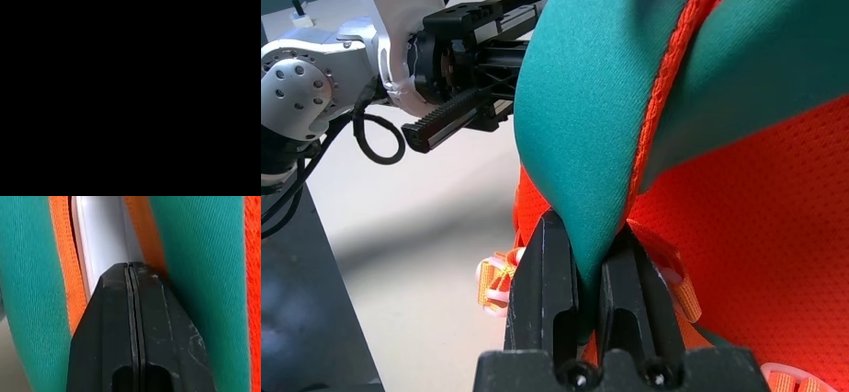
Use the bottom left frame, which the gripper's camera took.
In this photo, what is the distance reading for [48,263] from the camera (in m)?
0.117

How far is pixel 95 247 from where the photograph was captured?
0.123 meters

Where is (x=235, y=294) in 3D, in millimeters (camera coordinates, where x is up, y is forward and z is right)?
(0, 108, 30)

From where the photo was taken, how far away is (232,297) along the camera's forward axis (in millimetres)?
108

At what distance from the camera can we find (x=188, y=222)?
0.105 metres

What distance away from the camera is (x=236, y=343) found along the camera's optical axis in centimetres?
11.2

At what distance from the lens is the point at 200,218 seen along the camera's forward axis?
104 millimetres

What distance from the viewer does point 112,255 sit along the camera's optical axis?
0.405ft

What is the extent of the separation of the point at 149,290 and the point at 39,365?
4.7cm

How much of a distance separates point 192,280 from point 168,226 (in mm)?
17

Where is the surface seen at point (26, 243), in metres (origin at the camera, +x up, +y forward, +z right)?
(0.016, 0.115, -0.033)

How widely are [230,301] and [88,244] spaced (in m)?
0.048

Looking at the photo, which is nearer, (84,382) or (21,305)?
(84,382)

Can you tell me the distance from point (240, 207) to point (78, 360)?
6.0 centimetres

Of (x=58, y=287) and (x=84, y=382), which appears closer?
(x=84, y=382)

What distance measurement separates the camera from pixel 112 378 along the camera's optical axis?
7.6 centimetres

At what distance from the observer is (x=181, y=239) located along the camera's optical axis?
0.108 metres

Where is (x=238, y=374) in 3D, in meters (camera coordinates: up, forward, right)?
(-0.023, 0.114, 0.031)

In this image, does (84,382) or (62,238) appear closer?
(84,382)
